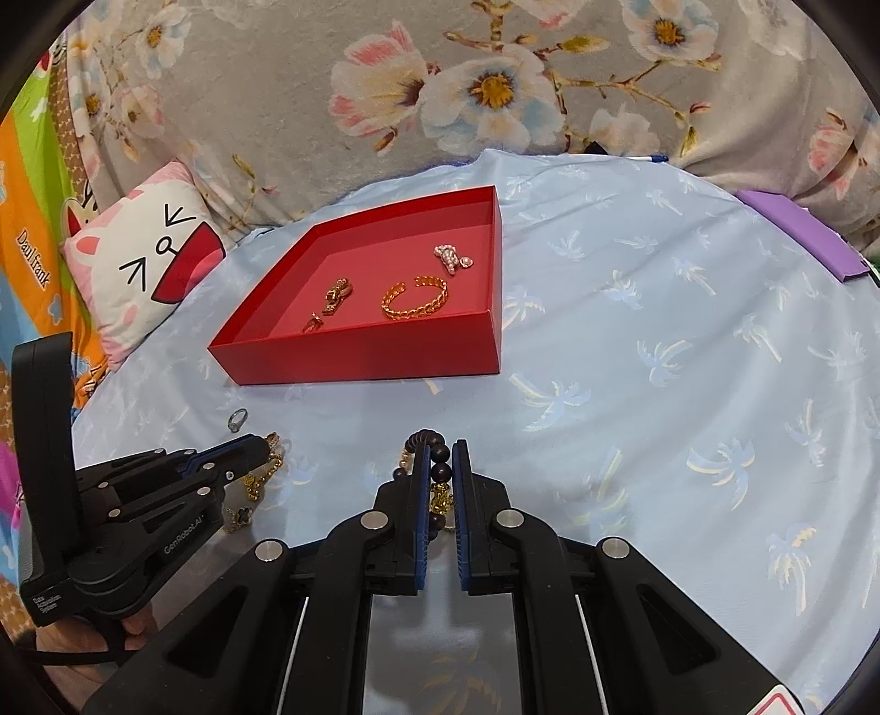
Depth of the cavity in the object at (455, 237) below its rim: 4.7 cm
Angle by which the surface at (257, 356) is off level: 90 deg
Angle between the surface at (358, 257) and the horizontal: 3 deg
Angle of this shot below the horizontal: 42 deg
